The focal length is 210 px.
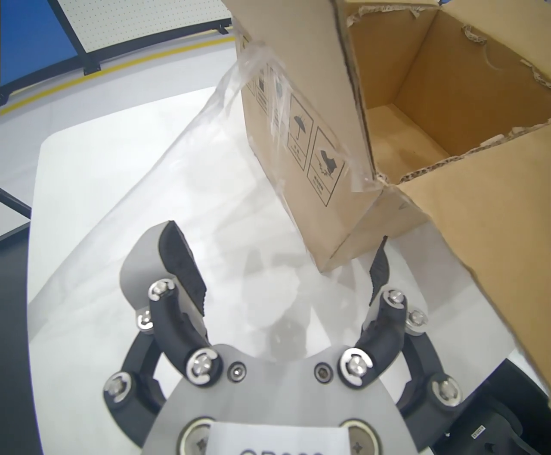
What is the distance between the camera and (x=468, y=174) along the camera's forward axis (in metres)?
0.098

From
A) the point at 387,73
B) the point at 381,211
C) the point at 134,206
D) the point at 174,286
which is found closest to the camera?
the point at 174,286

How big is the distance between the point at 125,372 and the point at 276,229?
20.3cm

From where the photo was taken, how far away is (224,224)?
262 millimetres

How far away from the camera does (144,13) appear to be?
4.698 ft

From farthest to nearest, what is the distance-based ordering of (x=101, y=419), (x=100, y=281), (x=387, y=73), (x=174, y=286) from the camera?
(x=387, y=73)
(x=100, y=281)
(x=101, y=419)
(x=174, y=286)

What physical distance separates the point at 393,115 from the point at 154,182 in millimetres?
421

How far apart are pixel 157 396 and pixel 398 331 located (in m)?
0.089

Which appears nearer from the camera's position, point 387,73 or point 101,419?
point 101,419

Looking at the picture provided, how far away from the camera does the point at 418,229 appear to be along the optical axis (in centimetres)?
25.9

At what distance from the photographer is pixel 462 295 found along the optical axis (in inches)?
9.25

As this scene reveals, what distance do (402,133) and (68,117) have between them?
6.450 feet

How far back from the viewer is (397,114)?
371 millimetres

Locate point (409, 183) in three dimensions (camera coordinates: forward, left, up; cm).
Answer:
(9.4, -6.0, 2.0)

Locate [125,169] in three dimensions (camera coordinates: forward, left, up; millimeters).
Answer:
(299, 233, 87)

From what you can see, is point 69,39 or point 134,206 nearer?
point 134,206

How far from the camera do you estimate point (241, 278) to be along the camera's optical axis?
9.10 inches

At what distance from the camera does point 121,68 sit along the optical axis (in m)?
1.527

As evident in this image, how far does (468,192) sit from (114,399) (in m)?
0.164

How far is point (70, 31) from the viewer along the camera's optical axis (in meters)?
1.295

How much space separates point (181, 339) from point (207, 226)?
0.204 metres

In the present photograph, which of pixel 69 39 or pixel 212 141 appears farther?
pixel 69 39

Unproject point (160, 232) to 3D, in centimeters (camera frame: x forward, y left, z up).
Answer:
(9.6, 5.7, -0.2)
